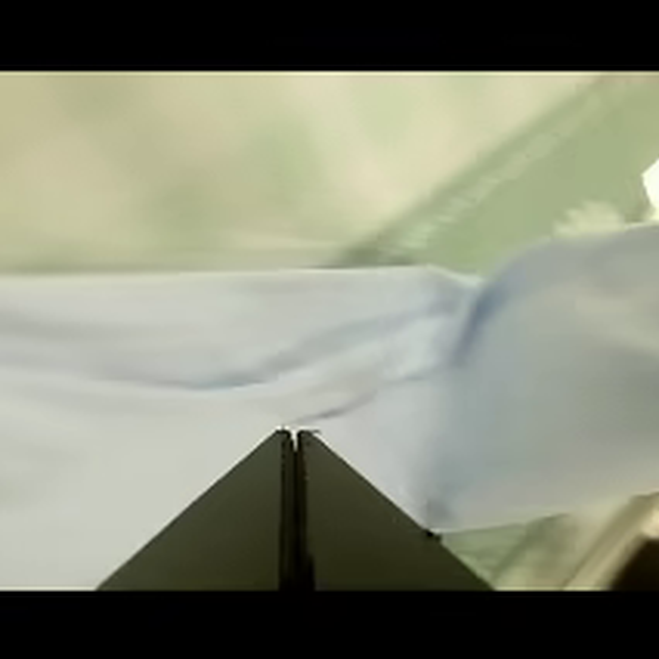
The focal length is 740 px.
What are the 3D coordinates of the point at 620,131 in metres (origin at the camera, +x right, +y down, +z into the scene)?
(0.225, -0.153, 0.586)

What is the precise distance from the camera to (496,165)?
0.498m

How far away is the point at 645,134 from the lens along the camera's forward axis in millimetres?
607

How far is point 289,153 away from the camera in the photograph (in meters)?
0.399

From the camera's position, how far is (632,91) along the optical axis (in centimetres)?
59.3

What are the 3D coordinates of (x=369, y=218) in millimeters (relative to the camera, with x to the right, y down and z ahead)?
(23, -64, 432)

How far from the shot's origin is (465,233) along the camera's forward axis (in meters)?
0.483

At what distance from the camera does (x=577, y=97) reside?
0.549 meters

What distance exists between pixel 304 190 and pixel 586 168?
0.261 metres

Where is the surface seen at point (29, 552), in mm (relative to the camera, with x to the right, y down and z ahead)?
(-135, 100, 328)

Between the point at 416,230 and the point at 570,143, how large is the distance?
6.73 inches

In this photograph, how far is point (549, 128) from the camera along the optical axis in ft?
1.743

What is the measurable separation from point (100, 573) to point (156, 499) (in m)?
0.043

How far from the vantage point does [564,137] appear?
54.2 centimetres

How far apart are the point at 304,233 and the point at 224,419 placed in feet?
0.360

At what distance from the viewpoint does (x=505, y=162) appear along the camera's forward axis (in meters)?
0.504
